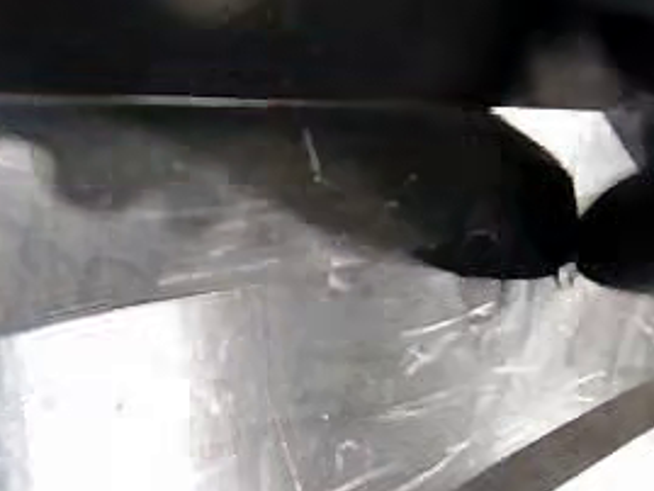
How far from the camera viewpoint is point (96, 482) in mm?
95

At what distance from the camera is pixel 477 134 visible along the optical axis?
13.2 cm

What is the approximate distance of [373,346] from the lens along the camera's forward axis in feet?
0.35

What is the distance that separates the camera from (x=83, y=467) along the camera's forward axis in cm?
9.5

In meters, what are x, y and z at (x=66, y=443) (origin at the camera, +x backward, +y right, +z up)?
(-0.094, -0.035, -0.026)

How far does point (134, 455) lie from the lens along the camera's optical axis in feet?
0.32

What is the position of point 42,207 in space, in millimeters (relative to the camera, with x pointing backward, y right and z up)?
(-97, -38, 5)

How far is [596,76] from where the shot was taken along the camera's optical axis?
12.8 centimetres

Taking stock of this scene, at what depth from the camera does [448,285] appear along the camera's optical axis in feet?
0.39

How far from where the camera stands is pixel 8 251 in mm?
93

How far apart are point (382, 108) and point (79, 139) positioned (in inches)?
1.90

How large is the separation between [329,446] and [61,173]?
0.171ft

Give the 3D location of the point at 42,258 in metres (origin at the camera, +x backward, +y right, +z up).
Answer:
(-0.095, -0.037, -0.002)

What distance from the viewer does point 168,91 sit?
0.361 ft
